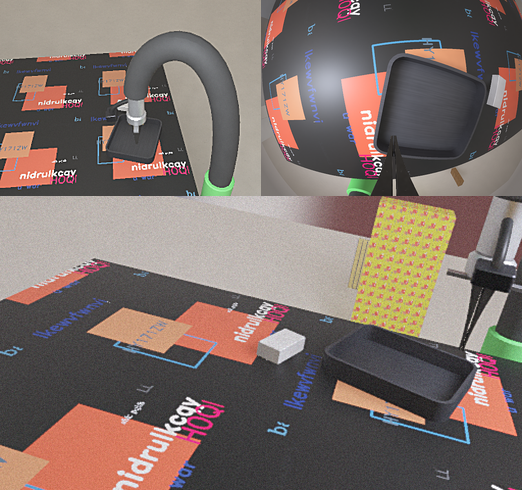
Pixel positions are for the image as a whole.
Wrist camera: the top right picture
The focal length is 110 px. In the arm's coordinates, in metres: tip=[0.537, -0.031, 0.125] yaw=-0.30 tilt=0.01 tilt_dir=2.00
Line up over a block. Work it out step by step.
Block: pixel (496, 91)
Where the gripper would land: (393, 119)
Error right in the picture ≈ 0.228 m
Error up in the picture ≈ 0.051 m
Picture right, in the arm's axes = (cos(yaw), sin(yaw)) = (cos(-0.30), sin(-0.30)) = (0.955, -0.296)
Picture up, in the arm's axes = (-sin(yaw), cos(yaw)) = (0.296, 0.955)
Move = error right × picture right + error up × picture up = 0.228 × (0.955, -0.296) + 0.051 × (0.296, 0.955) = (0.233, -0.019) m
Target = tip + move = (0.537, -0.031) + (0.233, -0.019) = (0.770, -0.050) m
Length of the move = √(0.233² + (-0.019)²) = 0.234 m
Lined up to begin with (within 0.02 m)? 0.234 ≥ 0.02, so no
